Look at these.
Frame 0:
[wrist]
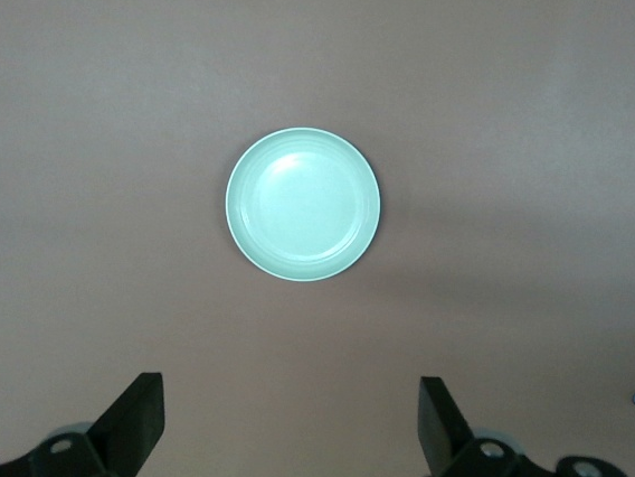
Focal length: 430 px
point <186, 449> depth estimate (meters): 0.66
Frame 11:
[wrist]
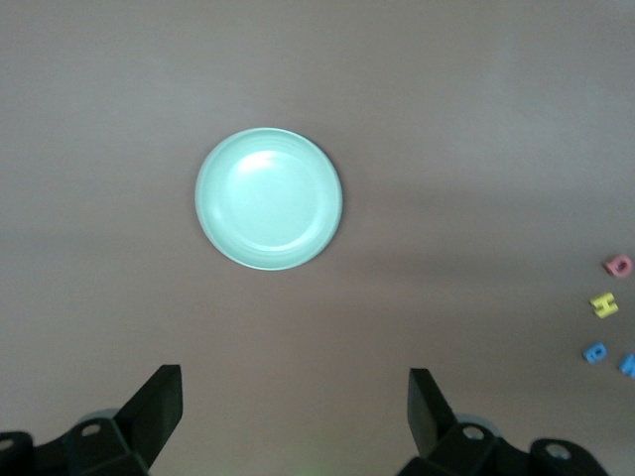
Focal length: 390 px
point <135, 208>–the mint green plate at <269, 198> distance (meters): 0.20
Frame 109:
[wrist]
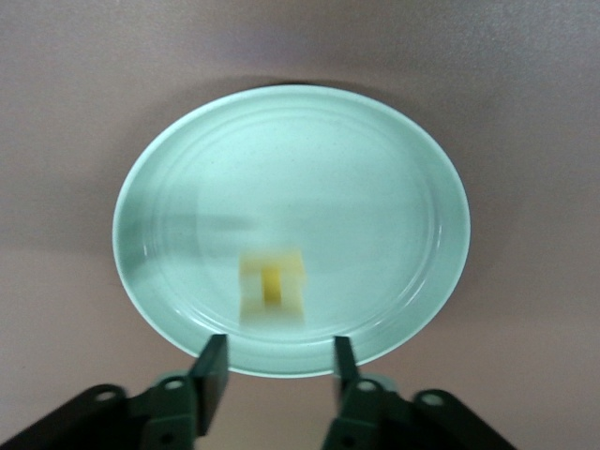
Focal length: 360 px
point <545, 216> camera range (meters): 0.23
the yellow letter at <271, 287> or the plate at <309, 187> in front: plate
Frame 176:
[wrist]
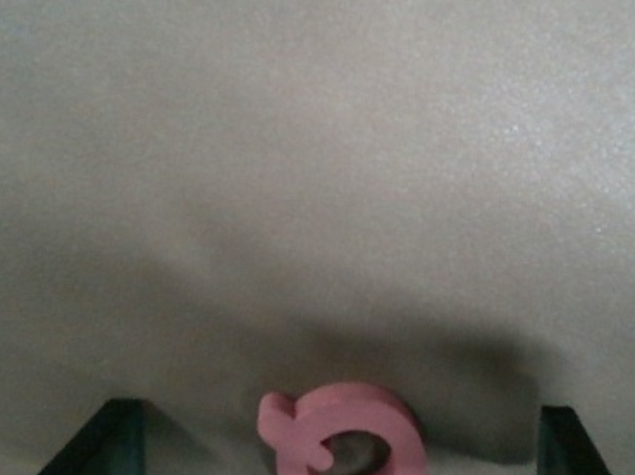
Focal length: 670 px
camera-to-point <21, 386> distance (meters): 0.15
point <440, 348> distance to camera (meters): 0.15
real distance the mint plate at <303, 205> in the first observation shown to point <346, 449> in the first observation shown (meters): 0.38
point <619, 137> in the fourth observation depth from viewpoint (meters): 0.13
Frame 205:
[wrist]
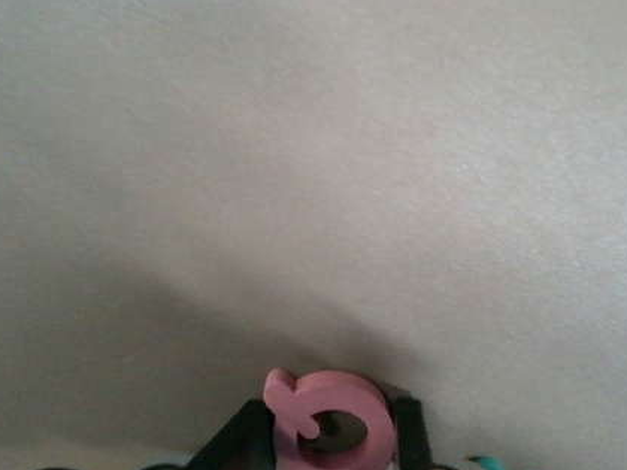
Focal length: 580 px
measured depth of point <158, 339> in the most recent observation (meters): 0.15
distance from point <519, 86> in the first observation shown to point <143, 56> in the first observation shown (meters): 0.48
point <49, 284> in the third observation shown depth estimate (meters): 0.24
